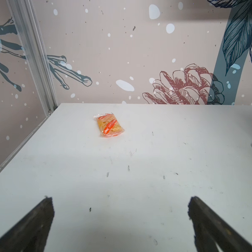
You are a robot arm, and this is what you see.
Which side of the fingers is the orange snack packet at (108, 126) on, and how far over? -> Left 24 mm.
distance from camera to the orange snack packet at (108, 126)? -> Around 339 mm.
